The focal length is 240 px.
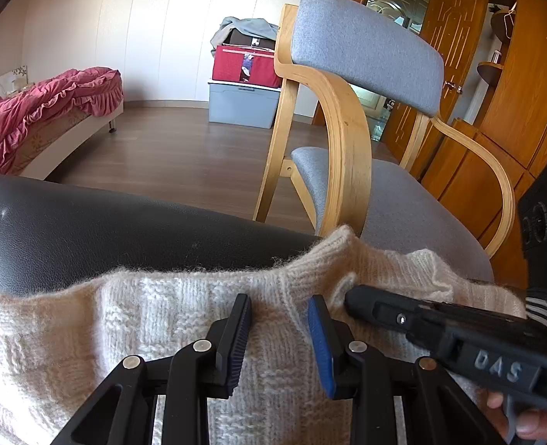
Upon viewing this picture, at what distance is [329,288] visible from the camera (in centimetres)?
13.1

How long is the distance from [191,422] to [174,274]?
9.0 centimetres

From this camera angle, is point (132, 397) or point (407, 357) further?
point (407, 357)

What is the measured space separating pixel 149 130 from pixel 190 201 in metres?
0.929

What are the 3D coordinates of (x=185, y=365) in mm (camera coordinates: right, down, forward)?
(-30, 47, 65)

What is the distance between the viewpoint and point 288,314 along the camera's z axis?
11.7 cm

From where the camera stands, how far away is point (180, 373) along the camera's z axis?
61 mm

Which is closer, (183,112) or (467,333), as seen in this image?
(467,333)

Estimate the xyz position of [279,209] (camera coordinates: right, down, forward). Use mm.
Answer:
(27, -61, 1120)

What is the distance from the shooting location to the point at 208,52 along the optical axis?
160.6 centimetres

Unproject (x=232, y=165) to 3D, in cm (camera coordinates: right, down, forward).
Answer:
(-23.3, -32.8, 132.6)

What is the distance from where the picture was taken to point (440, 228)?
0.398m

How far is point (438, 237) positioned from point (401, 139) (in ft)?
6.627

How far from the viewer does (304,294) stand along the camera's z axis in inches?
4.90

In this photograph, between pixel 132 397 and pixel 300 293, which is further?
pixel 300 293

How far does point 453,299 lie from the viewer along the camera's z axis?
14.0 cm

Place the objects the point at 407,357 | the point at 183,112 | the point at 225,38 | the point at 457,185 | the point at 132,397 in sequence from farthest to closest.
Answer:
the point at 183,112 → the point at 225,38 → the point at 457,185 → the point at 407,357 → the point at 132,397

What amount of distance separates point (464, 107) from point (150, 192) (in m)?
2.195

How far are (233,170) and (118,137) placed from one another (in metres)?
0.973

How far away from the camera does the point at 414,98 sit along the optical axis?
0.492 meters

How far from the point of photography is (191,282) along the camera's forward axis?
0.120 metres

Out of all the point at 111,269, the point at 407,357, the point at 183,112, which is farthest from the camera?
the point at 183,112

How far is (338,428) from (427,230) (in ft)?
1.333
